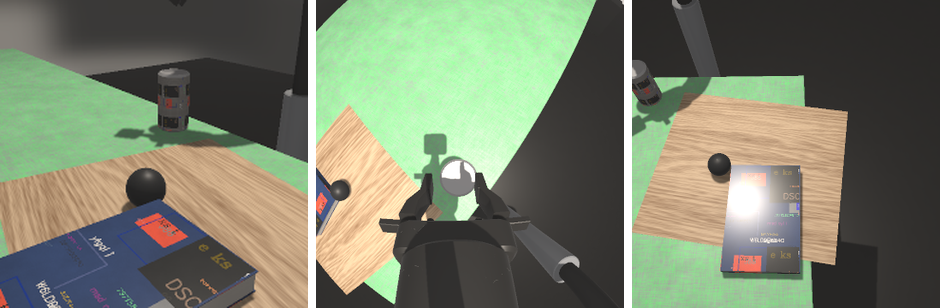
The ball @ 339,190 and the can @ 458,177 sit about 12.4 in from each other.
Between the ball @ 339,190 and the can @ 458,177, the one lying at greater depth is the ball.
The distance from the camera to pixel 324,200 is 15.1 in.
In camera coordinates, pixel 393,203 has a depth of 16.4 in.
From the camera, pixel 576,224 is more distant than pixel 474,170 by 39.3 in.
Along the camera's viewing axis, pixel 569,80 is 57.0 in out.
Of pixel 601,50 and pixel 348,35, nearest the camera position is pixel 348,35.
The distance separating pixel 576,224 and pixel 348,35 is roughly 75.8 in.
